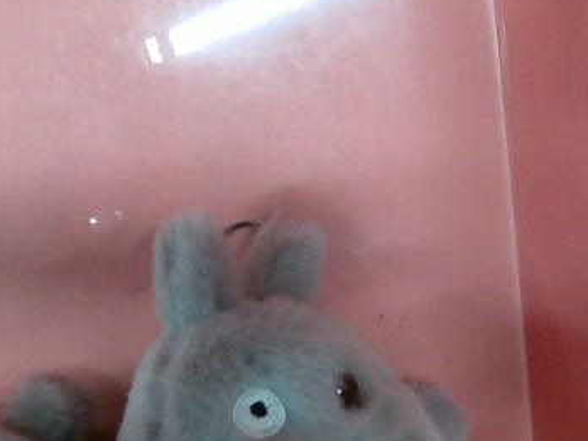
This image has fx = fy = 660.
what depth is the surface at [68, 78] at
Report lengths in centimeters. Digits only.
16.8
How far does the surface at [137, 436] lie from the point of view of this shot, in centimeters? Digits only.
13.8
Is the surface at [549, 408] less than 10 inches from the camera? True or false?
true
